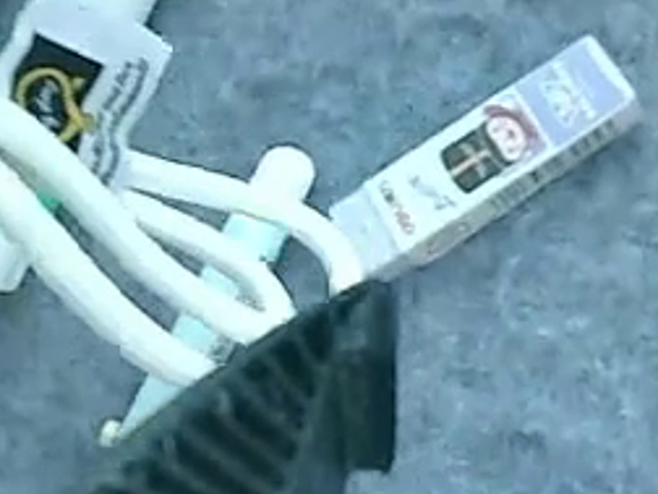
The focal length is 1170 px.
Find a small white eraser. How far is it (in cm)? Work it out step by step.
Pixel: (526, 134)
Edge pixels: (359, 247), (620, 73)
Span in pixels = sqrt((620 - 359)**2 + (247 - 73)**2) = 314 px
True span ~ 5.9 cm
Distance = focal length * true span / span in pixels = 1170 * 5.9 / 314 = 22.0 cm
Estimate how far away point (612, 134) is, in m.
0.226
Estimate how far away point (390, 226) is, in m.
0.220
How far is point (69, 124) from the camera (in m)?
0.229
